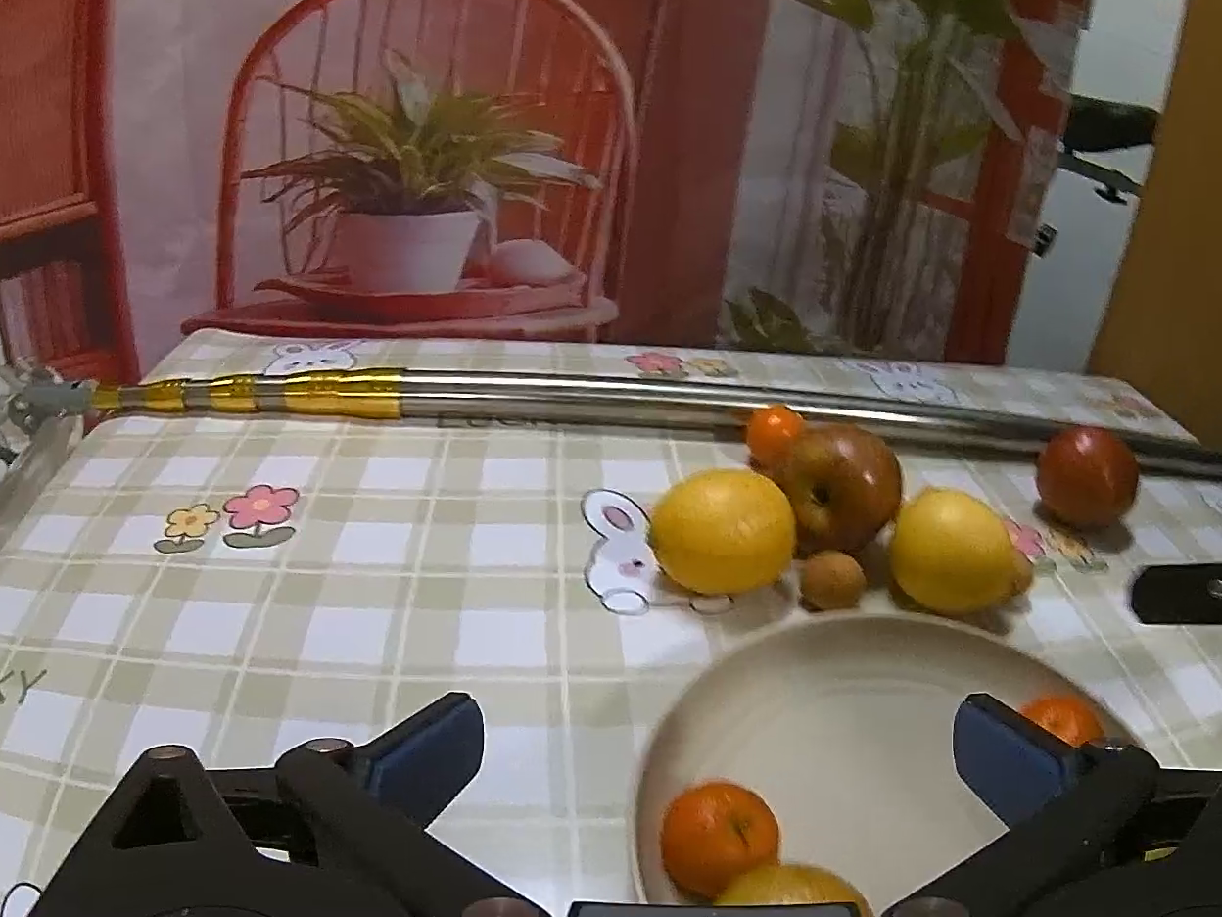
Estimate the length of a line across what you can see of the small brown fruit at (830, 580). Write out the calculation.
Real size ≈ 2.9 cm
Endpoints: (800, 580), (866, 580)
Size in the image = 866 - 800 = 66 px
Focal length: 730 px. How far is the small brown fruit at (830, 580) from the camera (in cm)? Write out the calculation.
Distance from the camera = focal length × real size / size in the image = 730 × 2.9 / 66 = 32.1 cm
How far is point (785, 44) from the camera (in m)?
0.607
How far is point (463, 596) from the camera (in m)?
0.299
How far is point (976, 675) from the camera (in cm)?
28.0
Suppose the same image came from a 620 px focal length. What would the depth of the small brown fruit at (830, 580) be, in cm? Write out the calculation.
Distance from the camera = focal length × real size / size in the image = 620 × 2.9 / 66 = 27.2 cm
